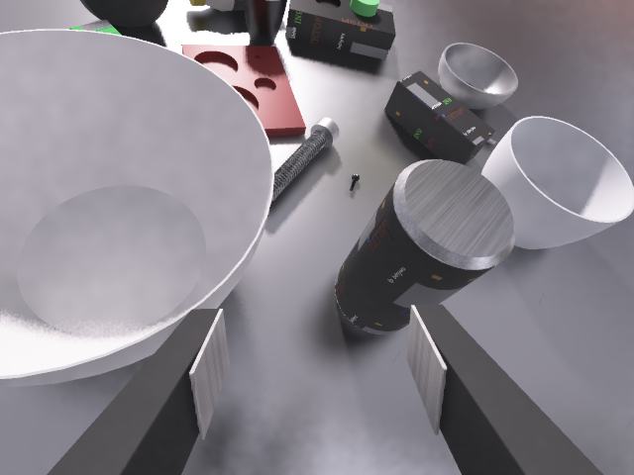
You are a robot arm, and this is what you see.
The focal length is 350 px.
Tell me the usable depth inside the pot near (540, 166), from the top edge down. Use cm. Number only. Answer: 6.1
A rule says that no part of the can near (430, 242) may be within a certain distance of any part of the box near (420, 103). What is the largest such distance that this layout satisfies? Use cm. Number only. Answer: 14.0
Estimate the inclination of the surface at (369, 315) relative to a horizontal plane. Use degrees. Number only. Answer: 90
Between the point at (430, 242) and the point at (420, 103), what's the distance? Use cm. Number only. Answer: 24.3
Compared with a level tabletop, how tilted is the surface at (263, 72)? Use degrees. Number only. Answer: 1
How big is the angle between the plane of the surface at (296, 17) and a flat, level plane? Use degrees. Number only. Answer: 89
